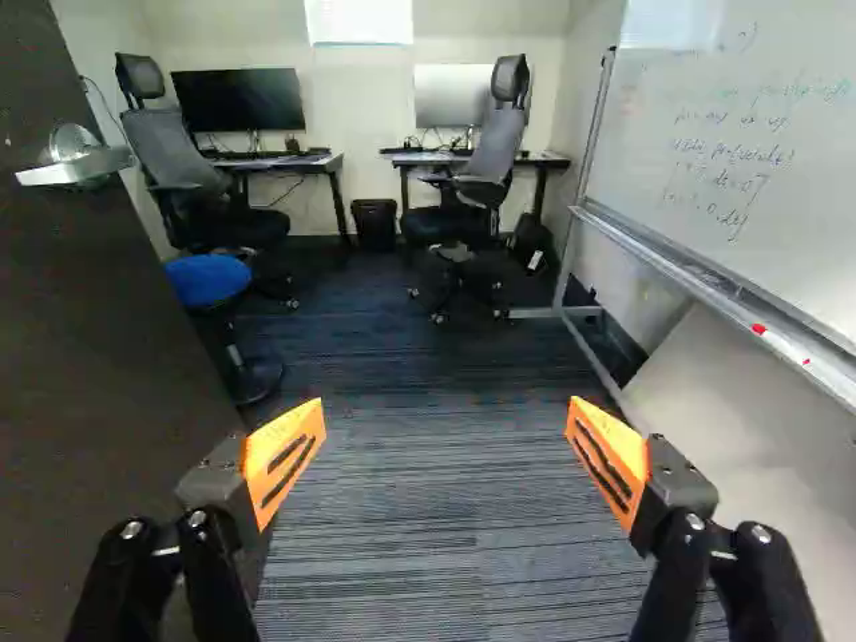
Suppose the image is mirrored so that its top and bottom trade places. Is the monitor then on the left or right side? Left
If the monitor gets towed away from the middle of the image, which side goes last, right or left? Right
